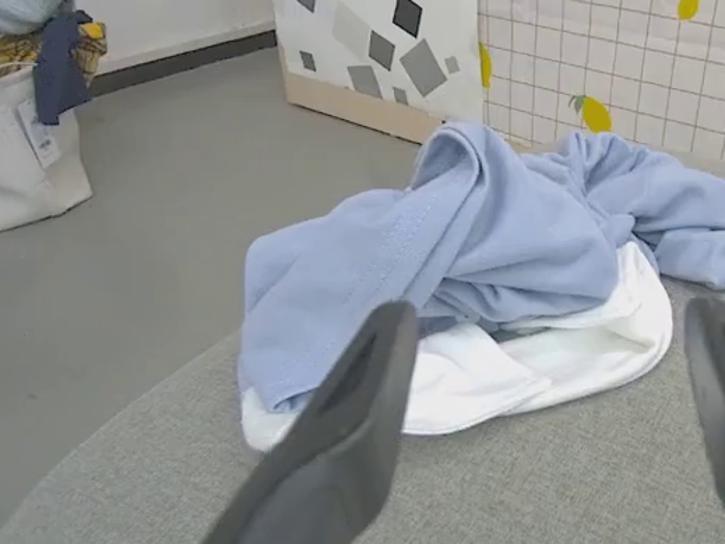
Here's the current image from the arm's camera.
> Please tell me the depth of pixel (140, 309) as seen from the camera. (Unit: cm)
about 109.5 centimeters
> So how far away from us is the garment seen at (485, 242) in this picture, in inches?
about 11.1 inches
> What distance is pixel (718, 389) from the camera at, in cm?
about 8.4 centimeters
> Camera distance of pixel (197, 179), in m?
about 1.439 meters
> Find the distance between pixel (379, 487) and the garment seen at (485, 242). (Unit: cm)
about 20.3 centimeters
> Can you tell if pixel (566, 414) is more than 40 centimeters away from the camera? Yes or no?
no
